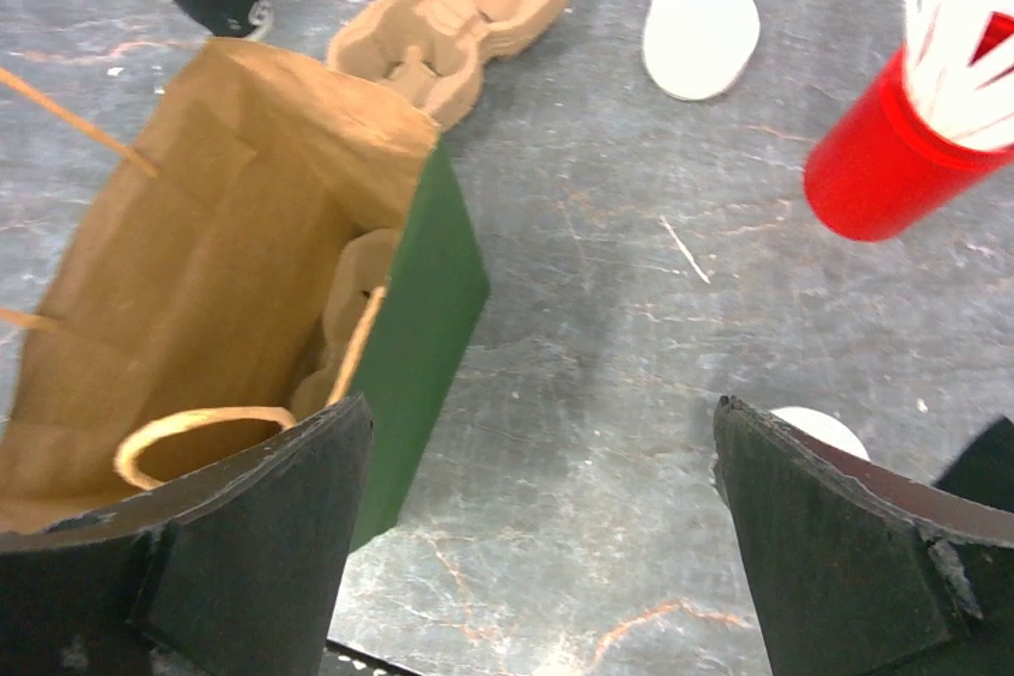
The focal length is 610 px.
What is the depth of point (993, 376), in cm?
49.9
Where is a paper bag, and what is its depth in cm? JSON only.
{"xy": [288, 147], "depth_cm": 31.6}
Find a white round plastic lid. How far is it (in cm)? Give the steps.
Location: (702, 31)
Edge pixels: (644, 50), (752, 50)
Span in pixels = 752 − 644 = 108 px
Actual span ≈ 8.9 cm
Distance = focal length × actual span / span in pixels = 610 × 8.9 / 108 = 50.3 cm
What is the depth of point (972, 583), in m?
0.06
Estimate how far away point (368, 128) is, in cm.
27.9
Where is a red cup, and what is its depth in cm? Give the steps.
Location: (887, 169)
Edge pixels: (853, 107), (956, 195)
Span in pixels = √((956 − 853)² + (195 − 107)²) = 135 px
Actual span ≈ 9.6 cm
Distance = focal length × actual span / span in pixels = 610 × 9.6 / 135 = 43.4 cm
